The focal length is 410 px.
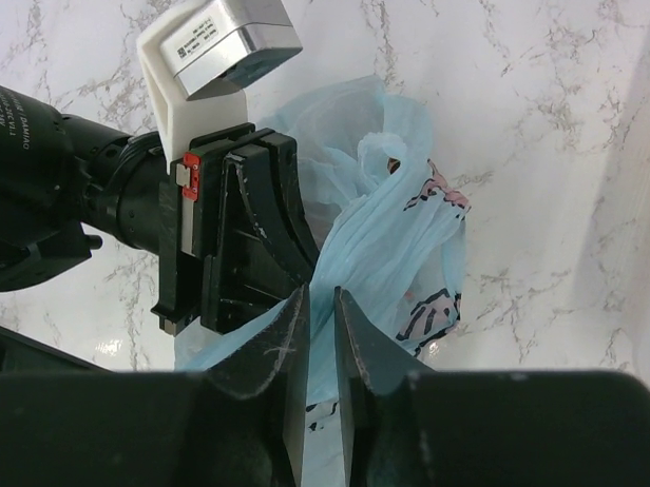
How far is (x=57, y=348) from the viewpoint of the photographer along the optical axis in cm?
46.0

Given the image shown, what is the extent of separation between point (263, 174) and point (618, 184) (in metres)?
0.336

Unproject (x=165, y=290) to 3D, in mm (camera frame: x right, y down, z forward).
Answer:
(-77, 23, 199)

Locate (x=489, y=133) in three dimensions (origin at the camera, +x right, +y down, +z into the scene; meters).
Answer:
(0.152, -0.102, 0.380)

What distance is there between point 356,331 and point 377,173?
0.337 feet

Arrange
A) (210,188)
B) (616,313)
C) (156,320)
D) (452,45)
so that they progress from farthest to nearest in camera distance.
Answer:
1. (156,320)
2. (452,45)
3. (616,313)
4. (210,188)

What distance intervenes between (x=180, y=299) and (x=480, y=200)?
28.7cm

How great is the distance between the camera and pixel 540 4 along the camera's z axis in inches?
14.77

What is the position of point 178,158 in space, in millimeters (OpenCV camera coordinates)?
(-61, -35, 171)

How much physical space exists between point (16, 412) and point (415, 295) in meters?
0.189

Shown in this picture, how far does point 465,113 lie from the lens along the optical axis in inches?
15.15

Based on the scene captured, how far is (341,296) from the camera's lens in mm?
141

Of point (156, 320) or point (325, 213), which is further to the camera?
point (156, 320)

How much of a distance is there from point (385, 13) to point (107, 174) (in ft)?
1.062

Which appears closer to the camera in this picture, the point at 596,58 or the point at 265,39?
the point at 265,39

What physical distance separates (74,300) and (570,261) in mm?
509

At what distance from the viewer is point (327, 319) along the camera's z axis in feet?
0.503

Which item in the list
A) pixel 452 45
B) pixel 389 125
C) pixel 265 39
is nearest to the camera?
pixel 265 39

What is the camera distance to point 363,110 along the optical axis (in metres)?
0.232

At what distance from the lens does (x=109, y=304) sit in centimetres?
44.9

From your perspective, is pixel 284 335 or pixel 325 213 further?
pixel 325 213

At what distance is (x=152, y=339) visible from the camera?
438 millimetres

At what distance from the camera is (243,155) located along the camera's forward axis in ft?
0.570
